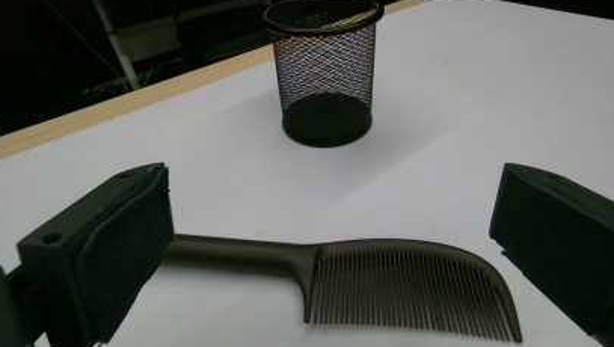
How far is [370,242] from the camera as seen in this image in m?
0.194

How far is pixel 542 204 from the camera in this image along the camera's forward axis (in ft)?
0.248

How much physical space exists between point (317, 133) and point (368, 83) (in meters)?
0.057

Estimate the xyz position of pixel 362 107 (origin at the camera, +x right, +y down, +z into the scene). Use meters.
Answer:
(0.046, -0.054, 0.269)

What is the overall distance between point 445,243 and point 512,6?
1.627 ft

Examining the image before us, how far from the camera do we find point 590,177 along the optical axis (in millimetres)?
231

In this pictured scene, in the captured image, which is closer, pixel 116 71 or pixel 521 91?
pixel 521 91

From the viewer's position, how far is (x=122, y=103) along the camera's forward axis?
411 mm

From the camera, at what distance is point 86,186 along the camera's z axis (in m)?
0.265

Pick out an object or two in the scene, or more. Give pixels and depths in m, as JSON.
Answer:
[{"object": "comb", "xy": [380, 290], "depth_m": 0.174}]

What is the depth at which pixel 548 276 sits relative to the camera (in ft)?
0.246

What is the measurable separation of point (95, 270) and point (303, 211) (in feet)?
0.561

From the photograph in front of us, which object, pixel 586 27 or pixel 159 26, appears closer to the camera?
pixel 586 27

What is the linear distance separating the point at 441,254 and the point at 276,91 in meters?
0.246

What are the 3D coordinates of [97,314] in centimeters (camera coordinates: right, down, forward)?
(-3.9, 2.6, 6.1)

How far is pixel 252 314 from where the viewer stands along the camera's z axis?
17.6 cm

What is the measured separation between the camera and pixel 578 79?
333 millimetres

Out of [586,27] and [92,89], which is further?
[92,89]
